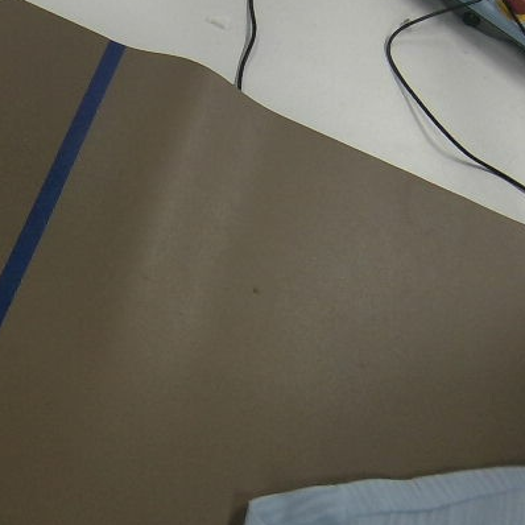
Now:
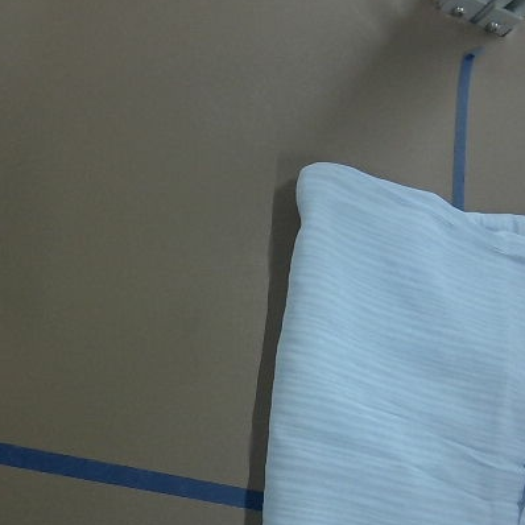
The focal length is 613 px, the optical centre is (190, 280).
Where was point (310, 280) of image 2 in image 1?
out of view
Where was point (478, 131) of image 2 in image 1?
out of view
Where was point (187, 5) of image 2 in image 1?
[359, 313]
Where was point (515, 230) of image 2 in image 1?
out of view
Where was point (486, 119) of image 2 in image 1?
out of view
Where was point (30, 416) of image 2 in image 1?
out of view
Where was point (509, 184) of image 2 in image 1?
out of view
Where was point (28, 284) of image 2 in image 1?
out of view
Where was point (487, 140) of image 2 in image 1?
out of view
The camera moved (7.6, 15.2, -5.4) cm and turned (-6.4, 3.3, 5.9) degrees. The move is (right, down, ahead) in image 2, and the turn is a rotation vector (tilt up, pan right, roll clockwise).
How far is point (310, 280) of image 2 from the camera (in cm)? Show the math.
Match in image 1: out of view, so can't triangulate
Depth by eye ≈ 37.3 cm
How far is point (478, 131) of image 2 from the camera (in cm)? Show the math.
Match in image 1: out of view, so can't triangulate
Depth by eye ≈ 44.9 cm
